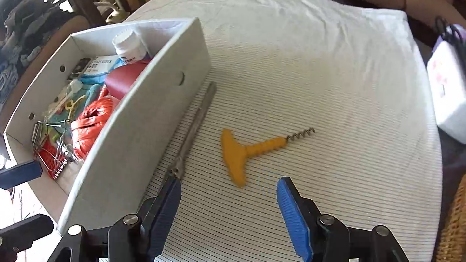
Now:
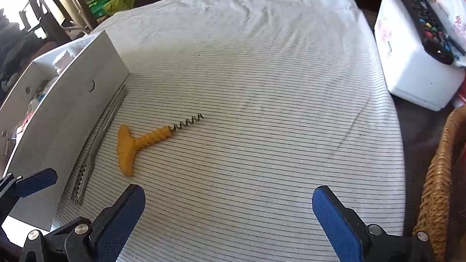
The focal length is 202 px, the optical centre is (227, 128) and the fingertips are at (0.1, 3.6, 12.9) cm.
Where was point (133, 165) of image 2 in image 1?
[244, 173]
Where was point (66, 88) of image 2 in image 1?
[159, 77]
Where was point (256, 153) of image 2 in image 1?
[355, 168]
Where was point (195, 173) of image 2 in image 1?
[310, 184]
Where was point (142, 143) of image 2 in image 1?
[255, 151]
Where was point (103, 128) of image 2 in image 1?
[194, 128]
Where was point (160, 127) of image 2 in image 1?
[272, 136]
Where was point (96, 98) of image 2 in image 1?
[182, 93]
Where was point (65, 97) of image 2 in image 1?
[157, 90]
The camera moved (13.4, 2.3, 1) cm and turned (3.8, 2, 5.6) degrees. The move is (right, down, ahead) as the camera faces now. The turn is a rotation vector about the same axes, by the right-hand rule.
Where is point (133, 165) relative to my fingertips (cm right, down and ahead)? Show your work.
In image 1: (244, 173)
Lens distortion: too large to triangulate
Depth by eye: about 22.9 cm
Right of the camera: about -11.8 cm
Down from the camera: about 4.6 cm
From the fingertips = (right, down, depth) - fingertips = (-11.8, 4.6, 22.9) - (0.1, 3.6, 12.9) = (-11.9, 1.0, 10.0) cm
Between the fingers? no
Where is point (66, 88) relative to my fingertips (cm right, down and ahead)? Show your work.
In image 1: (159, 77)
Lens distortion: too large to triangulate
Depth by eye: about 21.1 cm
Right of the camera: about -22.6 cm
Down from the camera: about -5.6 cm
From the fingertips = (right, down, depth) - fingertips = (-22.6, -5.6, 21.1) - (0.1, 3.6, 12.9) = (-22.7, -9.2, 8.2) cm
Between the fingers? no
